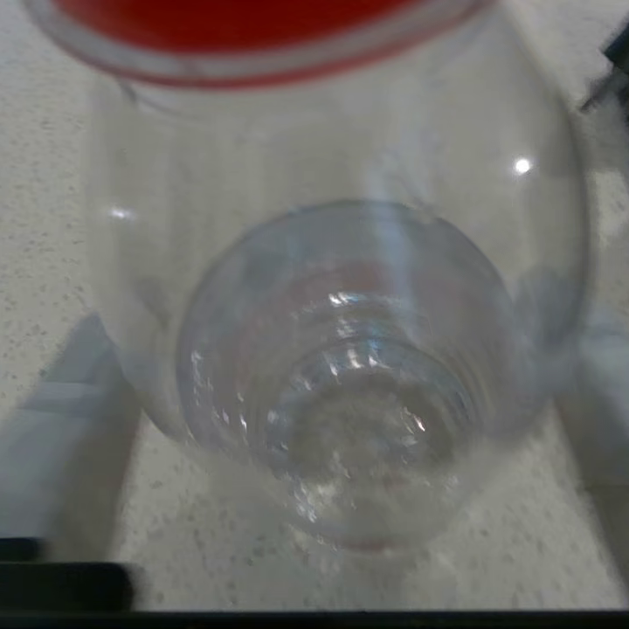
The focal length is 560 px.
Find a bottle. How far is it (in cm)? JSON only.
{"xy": [336, 189], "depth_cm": 25.9}
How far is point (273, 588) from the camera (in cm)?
19.3
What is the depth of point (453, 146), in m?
0.262
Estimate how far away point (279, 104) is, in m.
0.289
